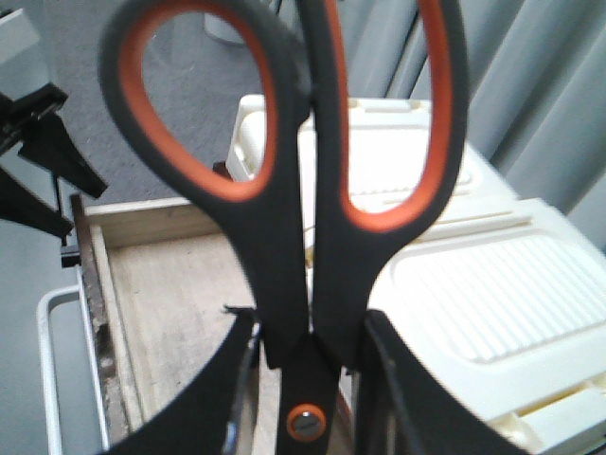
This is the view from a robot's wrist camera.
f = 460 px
How far away from the viewer does the spot at pixel (273, 92) sit?
1: 44 millimeters
2: 20 millimeters
3: 96 millimeters
3: 96 millimeters
What distance is the spot at pixel (111, 75) from the camera at?
1: 51 millimeters
2: 15 millimeters
3: 95 millimeters
4: 27 millimeters
3: 95 millimeters
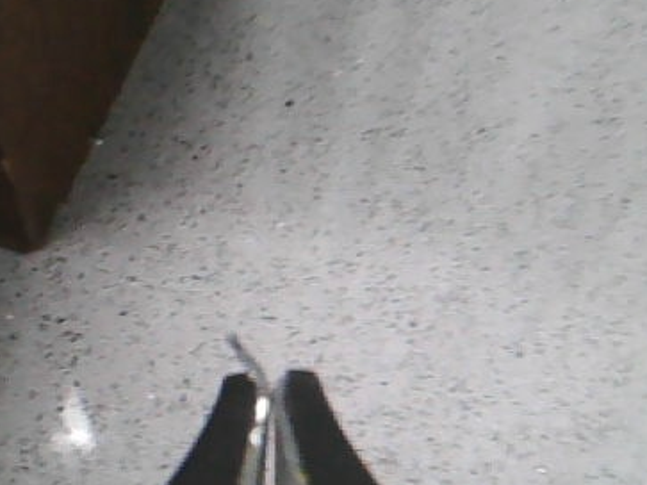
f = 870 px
How far away from the viewer does the spot at pixel (245, 309) sit?
1: 439 millimeters
2: 284 millimeters
2: 284 millimeters
What distance is the spot at pixel (546, 113) from the camera at?
1: 530 millimeters
2: 342 millimeters
2: 342 millimeters
